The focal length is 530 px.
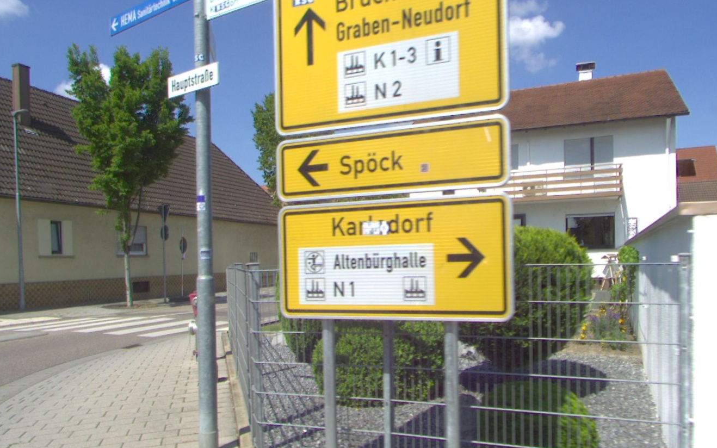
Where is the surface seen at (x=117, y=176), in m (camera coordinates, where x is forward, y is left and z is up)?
(19.58, 8.59, 1.59)

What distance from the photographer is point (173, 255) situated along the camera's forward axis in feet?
84.5

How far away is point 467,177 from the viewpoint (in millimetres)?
2769

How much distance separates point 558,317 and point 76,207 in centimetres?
2080

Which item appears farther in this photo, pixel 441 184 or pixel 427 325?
pixel 427 325

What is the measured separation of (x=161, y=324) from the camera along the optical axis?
1391 cm

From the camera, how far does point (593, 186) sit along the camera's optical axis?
20.1 m

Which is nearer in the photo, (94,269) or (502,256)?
(502,256)

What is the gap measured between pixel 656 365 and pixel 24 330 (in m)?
13.6

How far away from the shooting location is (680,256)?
3.29 m

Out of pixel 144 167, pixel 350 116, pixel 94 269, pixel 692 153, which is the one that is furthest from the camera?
pixel 692 153

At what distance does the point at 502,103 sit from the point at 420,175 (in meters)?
0.54

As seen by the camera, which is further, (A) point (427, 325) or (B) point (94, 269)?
(B) point (94, 269)

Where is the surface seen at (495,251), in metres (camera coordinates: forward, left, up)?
(2.67, -0.69, -0.13)

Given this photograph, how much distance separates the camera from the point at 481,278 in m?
2.71

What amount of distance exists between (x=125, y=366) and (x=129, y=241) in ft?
44.1

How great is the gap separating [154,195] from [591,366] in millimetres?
22956

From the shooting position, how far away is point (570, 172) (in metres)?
20.5

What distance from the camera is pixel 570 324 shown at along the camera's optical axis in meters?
4.66

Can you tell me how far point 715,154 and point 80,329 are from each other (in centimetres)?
5239

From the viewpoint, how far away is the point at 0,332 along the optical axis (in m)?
12.9

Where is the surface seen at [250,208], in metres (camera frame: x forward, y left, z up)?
(32.52, 6.46, 0.88)

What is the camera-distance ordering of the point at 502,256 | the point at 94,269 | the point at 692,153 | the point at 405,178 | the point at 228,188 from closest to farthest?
the point at 502,256, the point at 405,178, the point at 94,269, the point at 228,188, the point at 692,153
